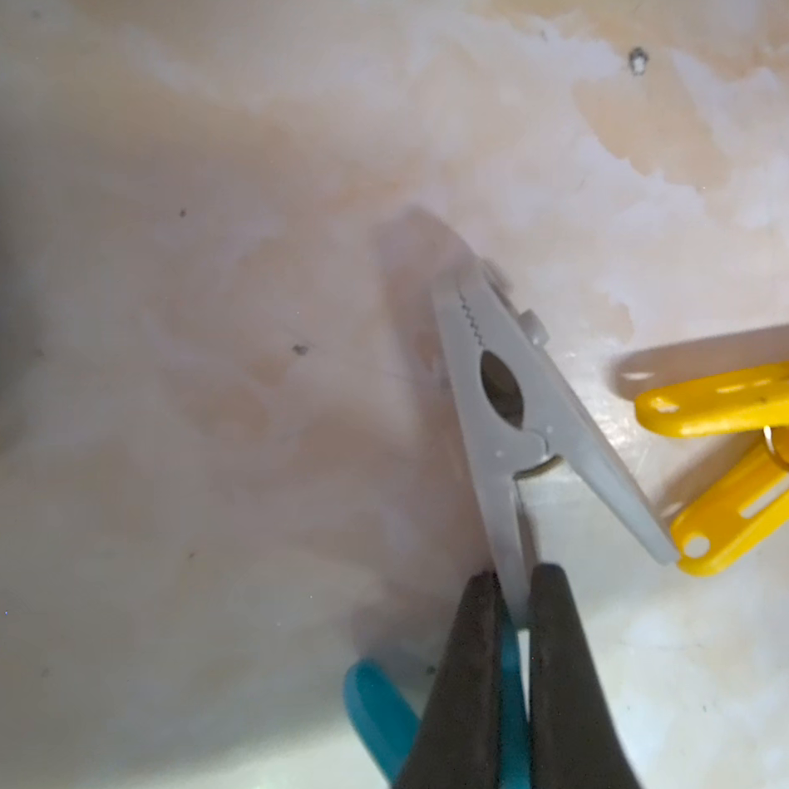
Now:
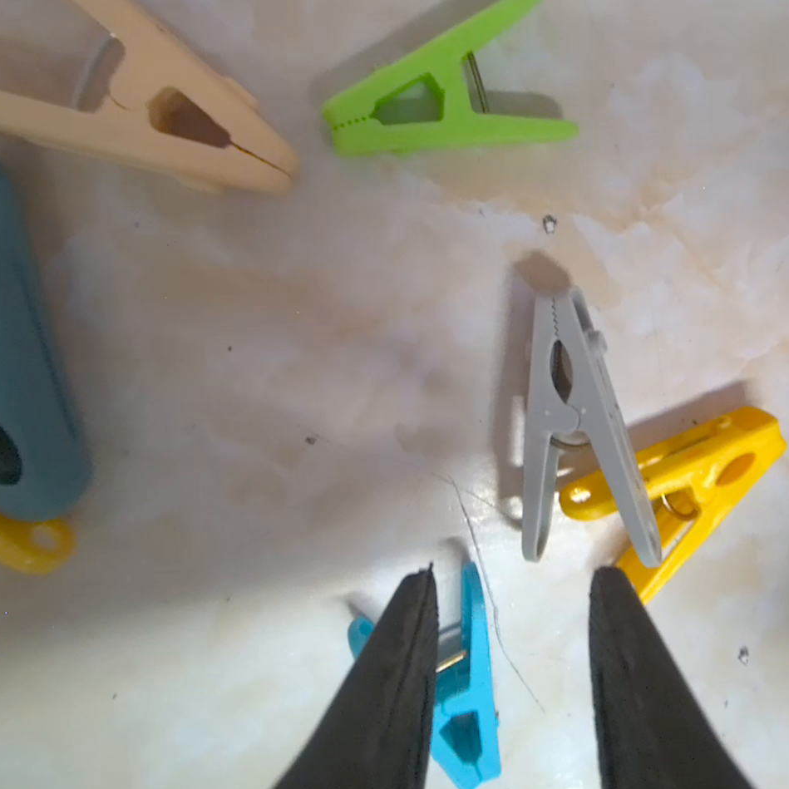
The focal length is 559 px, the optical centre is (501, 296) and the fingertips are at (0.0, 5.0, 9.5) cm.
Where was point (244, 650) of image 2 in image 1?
[215, 619]
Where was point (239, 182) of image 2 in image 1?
out of view
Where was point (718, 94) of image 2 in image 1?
out of view
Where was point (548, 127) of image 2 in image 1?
out of view
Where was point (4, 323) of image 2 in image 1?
out of view
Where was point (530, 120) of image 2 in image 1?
out of view
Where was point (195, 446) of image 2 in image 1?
[137, 349]
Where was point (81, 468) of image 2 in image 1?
out of view
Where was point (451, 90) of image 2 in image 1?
out of view
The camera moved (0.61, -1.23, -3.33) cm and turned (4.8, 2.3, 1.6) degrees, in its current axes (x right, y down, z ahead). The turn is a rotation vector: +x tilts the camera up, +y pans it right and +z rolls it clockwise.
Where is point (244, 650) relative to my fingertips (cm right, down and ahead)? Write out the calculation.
Same point in image 1: (215, 619)
Lens distortion: small
Without the rotation = (215, 619) rotated by (-4.8, -2.3, -1.6) degrees = (180, 702)
Shift in x = 180 − 244 = -64 px
Pixels from centre = 180 − 501 = -321 px
Depth = (focal length × move right − pixels from centre × move ahead) / shift = (559 × 0.61 − (-321) × (-3.33)) / (-64) = (340.99 − 1068.93) / (-64) = -727.94 / (-64) = 11.4 cm
Right of the camera ≈ -5.3 cm
Down from the camera ≈ 6.8 cm
Offset = (right, down, depth) − fingertips = (-5.3, 6.8, 11.4) − (0.0, 5.0, 9.5) = (-5.3, 1.8, 1.9) cm
Would closing now pinch that exact spot? no
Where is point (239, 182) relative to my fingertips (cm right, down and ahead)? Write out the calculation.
Same point in image 1: out of view, so can't triangulate
Estimated depth ≈ 9.5 cm
Right of the camera = (x − centre x) × depth / focal length = (239 − 501) × 9.5 / 559 = -4.5 cm
Down from the camera = (y − centre y) × depth / focal length = (182 − 296) × 9.5 / 559 = -1.9 cm
Offset = (right, down, depth) − fingertips = (-4.5, -1.9, 9.5) − (0.0, 5.0, 9.5) = (-4.5, -6.9, 0.0) cm
Would closing now pinch that exact spot? no
